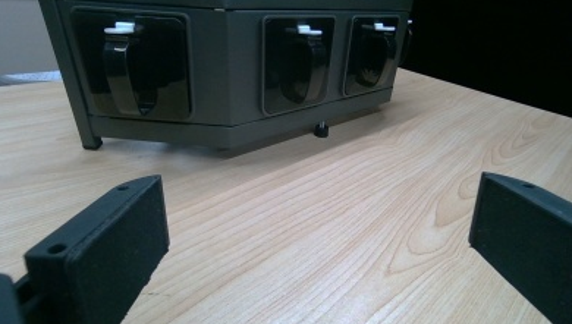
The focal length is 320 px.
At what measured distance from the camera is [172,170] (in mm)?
262

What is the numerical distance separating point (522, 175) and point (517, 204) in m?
0.30

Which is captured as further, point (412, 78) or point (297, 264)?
point (412, 78)

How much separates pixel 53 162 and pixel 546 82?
104.5 centimetres

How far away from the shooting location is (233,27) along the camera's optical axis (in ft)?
0.74

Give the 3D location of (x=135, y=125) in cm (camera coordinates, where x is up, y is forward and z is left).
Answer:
(3.1, 26.6, 12.6)

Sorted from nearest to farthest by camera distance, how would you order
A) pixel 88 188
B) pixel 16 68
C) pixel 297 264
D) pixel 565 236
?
pixel 565 236
pixel 297 264
pixel 88 188
pixel 16 68

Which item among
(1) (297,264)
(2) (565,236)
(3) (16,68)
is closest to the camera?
(2) (565,236)

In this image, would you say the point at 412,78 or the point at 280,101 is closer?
the point at 280,101

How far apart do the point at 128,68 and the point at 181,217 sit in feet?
0.35

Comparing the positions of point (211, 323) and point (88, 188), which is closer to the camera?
point (211, 323)

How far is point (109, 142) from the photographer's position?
294mm

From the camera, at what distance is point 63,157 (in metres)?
0.26

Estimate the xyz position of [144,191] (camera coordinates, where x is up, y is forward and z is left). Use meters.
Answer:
(-0.008, 0.082, 0.037)

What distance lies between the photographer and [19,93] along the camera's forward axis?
0.38 metres

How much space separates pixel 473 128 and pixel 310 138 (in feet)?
0.78

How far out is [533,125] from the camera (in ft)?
1.51

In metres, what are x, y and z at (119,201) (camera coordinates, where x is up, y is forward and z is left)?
(-0.010, 0.076, 0.040)

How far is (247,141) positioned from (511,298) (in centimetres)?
21.3

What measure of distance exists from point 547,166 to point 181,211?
14.67 inches

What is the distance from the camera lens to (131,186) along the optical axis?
0.08 meters

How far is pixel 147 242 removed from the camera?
0.08 m

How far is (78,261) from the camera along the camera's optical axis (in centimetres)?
5.7
